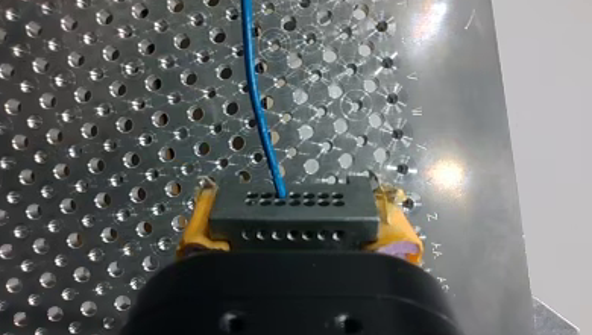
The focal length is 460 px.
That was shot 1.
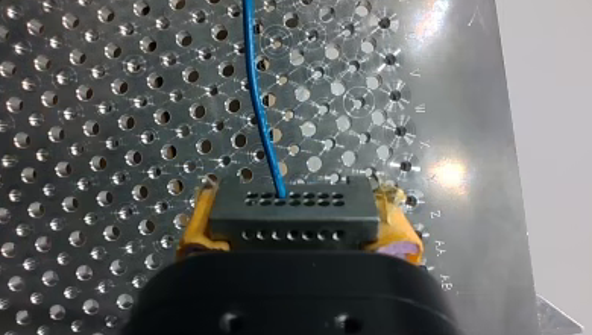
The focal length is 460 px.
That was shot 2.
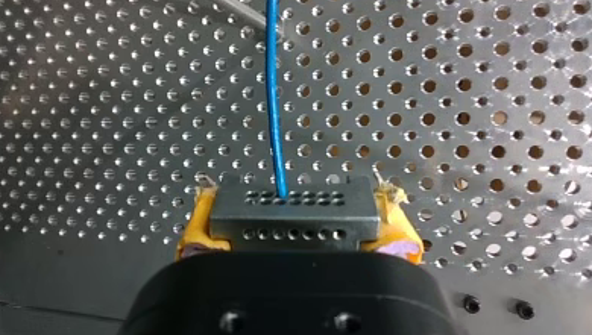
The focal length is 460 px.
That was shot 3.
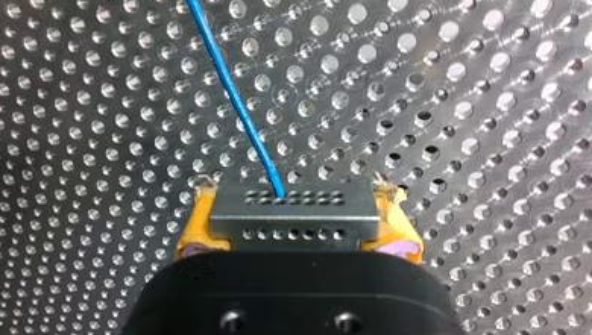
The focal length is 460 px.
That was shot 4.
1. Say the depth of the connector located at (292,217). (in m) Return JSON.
{"value_m": 0.110}
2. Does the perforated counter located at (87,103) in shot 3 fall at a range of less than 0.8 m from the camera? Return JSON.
{"value": true}
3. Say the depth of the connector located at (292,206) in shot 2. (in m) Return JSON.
{"value_m": 0.117}
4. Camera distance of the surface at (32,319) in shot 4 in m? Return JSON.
{"value_m": 0.441}
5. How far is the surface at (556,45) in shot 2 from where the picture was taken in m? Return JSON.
{"value_m": 0.284}
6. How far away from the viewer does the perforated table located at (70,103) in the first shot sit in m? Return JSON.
{"value_m": 0.266}
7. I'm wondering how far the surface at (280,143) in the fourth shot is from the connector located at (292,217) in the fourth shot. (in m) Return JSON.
{"value_m": 0.188}
